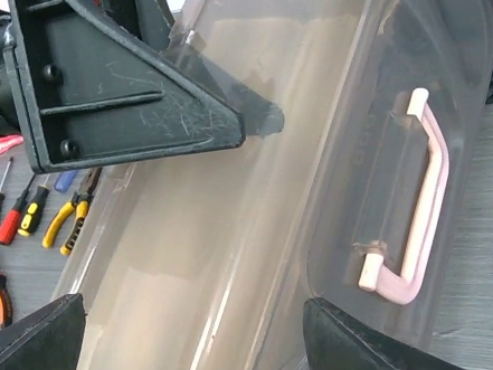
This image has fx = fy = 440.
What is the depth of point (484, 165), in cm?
46.1
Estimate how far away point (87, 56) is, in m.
0.173
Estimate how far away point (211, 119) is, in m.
0.169
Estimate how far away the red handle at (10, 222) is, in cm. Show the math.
Actual size ≈ 5.4 cm
Endpoints: (1, 242), (17, 211)
Size in pixels = √((17 - 1)² + (242 - 211)²) = 35 px
Distance from the camera = focal length · actual size / size in pixels = 440 · 5.4 / 35 = 67.9 cm
